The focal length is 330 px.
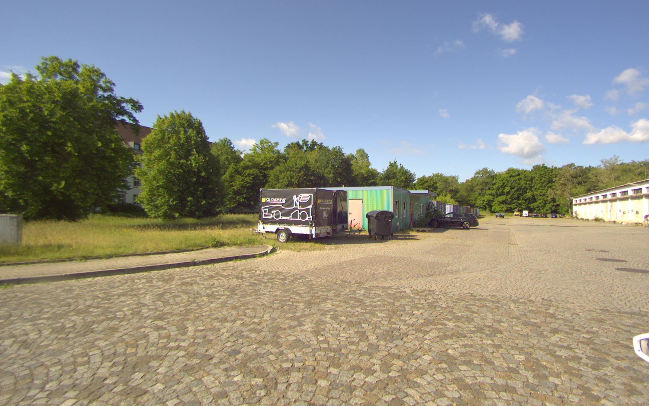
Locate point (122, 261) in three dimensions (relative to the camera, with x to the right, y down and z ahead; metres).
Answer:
(-5.49, 1.45, 8.96)

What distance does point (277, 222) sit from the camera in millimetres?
15090

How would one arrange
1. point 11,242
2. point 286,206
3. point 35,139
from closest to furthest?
1. point 11,242
2. point 286,206
3. point 35,139

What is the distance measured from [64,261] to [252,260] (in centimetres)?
485

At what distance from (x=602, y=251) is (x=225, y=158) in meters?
59.4

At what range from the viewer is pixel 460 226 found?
2680 cm

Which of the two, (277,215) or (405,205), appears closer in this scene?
(277,215)

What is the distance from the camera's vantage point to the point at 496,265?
9.19 m

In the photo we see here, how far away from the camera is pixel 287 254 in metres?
10.8

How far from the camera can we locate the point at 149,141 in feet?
124

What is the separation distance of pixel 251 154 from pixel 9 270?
223ft

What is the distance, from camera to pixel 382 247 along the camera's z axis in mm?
12657

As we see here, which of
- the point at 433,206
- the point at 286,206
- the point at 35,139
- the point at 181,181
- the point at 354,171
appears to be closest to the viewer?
the point at 286,206

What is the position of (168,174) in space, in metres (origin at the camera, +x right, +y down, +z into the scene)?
(-17.10, -3.23, 35.90)

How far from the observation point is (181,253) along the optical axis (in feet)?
33.5

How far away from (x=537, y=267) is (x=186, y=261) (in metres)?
9.63

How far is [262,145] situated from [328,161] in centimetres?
2174

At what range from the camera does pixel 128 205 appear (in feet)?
150

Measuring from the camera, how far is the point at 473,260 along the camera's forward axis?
10.1m

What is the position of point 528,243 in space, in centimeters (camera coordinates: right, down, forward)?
(915, 167, 1508)

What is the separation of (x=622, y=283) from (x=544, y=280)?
1584 mm

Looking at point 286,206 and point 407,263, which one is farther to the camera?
point 286,206

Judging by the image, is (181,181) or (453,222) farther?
(181,181)
